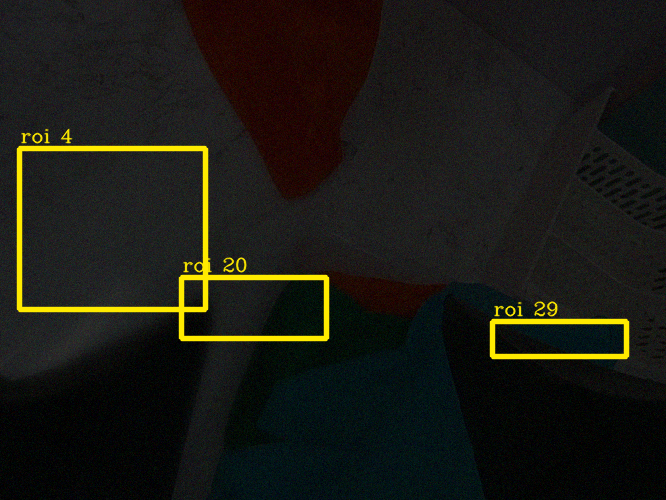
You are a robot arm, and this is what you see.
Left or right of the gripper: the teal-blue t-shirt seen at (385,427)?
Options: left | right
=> right
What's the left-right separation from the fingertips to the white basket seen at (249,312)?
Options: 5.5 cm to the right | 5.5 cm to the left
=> 5.5 cm to the left
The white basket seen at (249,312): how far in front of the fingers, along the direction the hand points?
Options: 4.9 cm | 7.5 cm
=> 7.5 cm
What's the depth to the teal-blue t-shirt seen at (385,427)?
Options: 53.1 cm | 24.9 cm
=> 24.9 cm
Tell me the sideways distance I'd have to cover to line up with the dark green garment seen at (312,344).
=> 1.2 cm to the left.
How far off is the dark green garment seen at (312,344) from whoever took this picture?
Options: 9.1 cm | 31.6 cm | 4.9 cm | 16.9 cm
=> 31.6 cm
